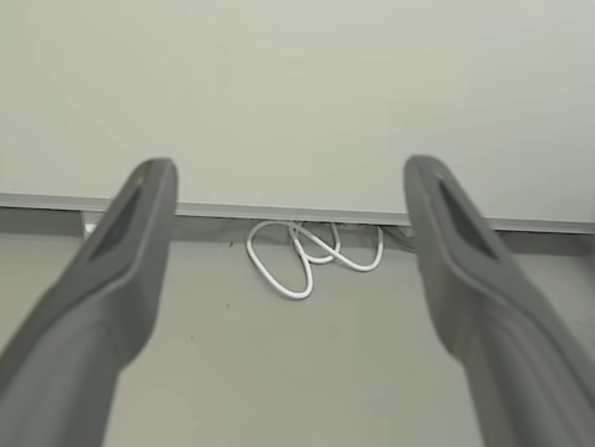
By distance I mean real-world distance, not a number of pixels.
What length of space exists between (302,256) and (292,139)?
0.19 metres

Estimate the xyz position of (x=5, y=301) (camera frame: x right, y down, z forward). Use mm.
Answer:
(-350, 92, 757)

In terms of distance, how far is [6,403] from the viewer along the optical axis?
0.220ft

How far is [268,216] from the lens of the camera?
84.9cm

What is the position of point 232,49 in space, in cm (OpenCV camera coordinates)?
(-7.5, -20.3, 69.0)

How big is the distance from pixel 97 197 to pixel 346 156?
0.33 metres

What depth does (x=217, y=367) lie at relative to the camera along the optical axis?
0.72 meters

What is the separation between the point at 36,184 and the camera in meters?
0.79

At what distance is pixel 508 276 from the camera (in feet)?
0.25

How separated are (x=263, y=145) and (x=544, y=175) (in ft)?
1.30

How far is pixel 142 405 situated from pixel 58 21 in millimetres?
425

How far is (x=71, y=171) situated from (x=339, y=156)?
34.4cm

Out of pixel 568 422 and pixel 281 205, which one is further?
pixel 281 205

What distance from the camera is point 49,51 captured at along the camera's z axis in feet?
2.22

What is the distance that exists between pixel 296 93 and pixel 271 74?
40 mm

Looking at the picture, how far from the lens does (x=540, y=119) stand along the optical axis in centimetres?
78.4

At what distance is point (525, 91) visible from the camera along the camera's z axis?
0.76 metres

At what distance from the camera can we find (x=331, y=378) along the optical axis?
730 mm

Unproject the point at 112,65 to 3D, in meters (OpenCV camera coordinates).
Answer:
(-0.214, -0.183, 0.691)
